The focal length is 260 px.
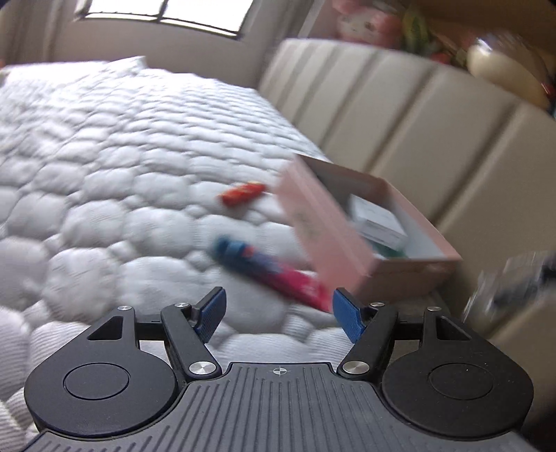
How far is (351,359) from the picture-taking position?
0.064 m

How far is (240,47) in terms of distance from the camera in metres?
1.636

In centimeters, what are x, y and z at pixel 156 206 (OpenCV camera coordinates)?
(-12.8, -2.4, 25.2)

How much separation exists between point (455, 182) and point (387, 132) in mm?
185

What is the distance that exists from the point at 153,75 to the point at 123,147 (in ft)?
2.356

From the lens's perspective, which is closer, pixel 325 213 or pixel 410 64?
pixel 325 213

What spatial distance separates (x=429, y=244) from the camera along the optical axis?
1.093 ft

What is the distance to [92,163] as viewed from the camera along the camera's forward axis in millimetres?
263

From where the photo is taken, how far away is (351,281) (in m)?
0.219

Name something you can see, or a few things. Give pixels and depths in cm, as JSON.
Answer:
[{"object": "box", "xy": [327, 223], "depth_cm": 25.4}, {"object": "tube", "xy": [271, 269], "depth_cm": 22.6}, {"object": "open mattress", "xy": [122, 156], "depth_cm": 29.6}, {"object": "white carton", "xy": [377, 223], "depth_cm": 30.2}, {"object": "small orange pack", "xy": [243, 193], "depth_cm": 31.4}]

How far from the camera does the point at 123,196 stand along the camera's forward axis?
0.241m

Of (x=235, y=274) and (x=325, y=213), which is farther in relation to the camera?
(x=325, y=213)

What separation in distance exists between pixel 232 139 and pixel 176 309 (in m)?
0.446

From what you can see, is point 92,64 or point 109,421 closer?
point 109,421

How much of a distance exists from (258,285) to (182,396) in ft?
0.567

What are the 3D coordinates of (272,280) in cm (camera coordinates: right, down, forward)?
(-0.5, 4.5, 22.5)

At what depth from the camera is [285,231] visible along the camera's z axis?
30.1 centimetres

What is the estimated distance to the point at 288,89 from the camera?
851 mm
